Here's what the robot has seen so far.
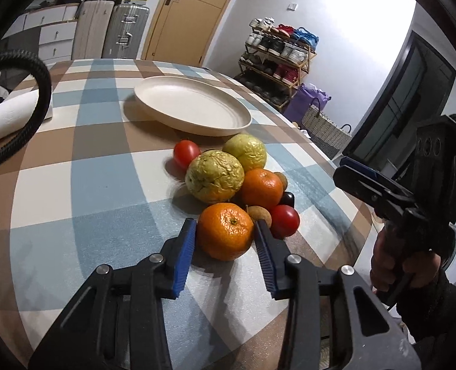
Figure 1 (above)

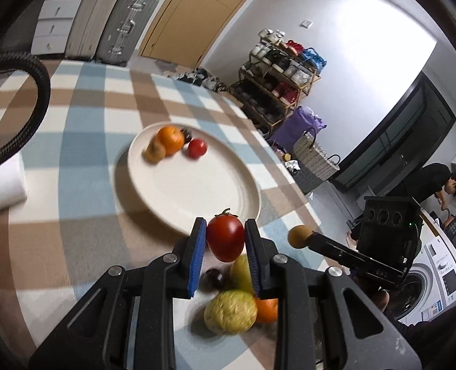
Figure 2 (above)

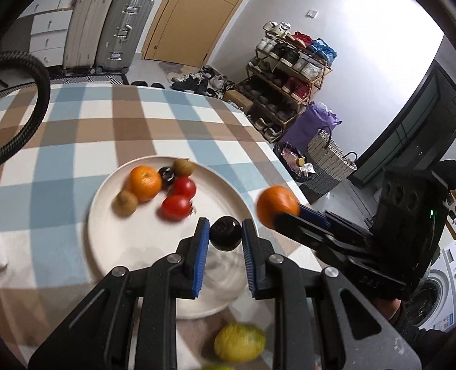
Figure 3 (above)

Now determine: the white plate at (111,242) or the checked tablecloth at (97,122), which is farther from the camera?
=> The checked tablecloth
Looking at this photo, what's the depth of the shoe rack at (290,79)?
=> 148.9 cm
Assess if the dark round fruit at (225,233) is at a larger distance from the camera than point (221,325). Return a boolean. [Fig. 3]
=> False
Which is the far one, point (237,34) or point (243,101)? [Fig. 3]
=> Point (237,34)
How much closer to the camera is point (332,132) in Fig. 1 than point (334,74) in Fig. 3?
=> 27.4 cm
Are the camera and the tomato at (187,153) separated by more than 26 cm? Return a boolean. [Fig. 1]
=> False
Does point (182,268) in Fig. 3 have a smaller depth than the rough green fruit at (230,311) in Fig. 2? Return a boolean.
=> True
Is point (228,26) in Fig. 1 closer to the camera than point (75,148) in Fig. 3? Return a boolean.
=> False
